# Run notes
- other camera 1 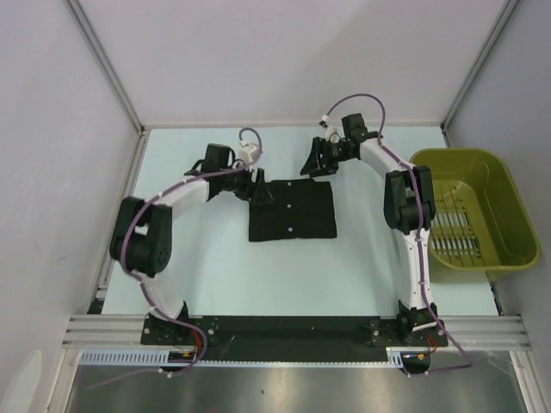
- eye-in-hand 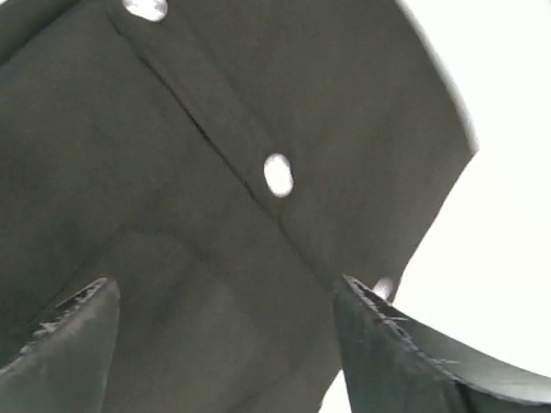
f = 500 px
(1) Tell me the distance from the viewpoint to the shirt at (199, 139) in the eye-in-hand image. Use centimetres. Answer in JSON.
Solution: {"answer_cm": 21.7}
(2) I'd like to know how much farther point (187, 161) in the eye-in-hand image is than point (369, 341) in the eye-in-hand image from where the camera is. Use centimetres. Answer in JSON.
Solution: {"answer_cm": 10.2}
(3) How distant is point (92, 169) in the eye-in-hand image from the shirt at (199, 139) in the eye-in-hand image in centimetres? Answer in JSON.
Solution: {"answer_cm": 4.9}
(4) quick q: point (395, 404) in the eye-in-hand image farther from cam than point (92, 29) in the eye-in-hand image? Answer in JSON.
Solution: {"answer": false}
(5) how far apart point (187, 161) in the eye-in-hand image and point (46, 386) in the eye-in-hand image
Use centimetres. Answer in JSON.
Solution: {"answer_cm": 13.7}
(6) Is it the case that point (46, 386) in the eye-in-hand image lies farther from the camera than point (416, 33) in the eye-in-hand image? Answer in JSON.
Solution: {"answer": false}
